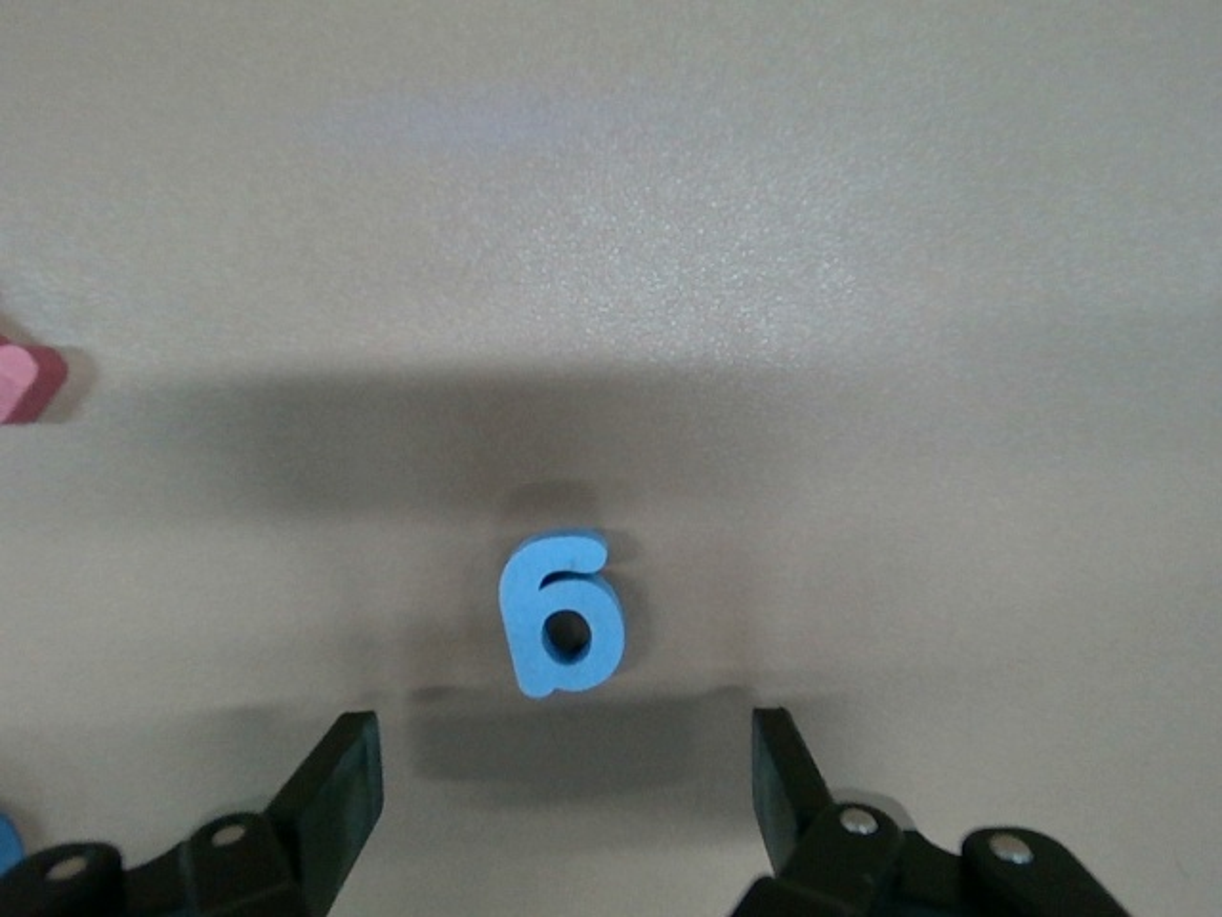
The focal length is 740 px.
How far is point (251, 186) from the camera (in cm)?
14.1
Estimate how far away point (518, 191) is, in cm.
14.3
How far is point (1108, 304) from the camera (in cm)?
14.9
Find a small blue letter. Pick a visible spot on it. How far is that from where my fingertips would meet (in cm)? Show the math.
Where the fingertips would meet: at (566, 730), depth ~ 16.4 cm
Small blue letter: at (548, 577), depth ~ 15.0 cm
Forward = object depth - fingertip depth = 15.0 - 16.4 = -1.4 cm
Right of the fingertips ~ -0.3 cm
Down from the fingertips ~ -3.6 cm
Total distance = sqrt(forward**2 + right**2 + down**2) = sqrt((-1.4)**2 + (-0.3)**2 + (-3.6)**2) = 3.9 cm
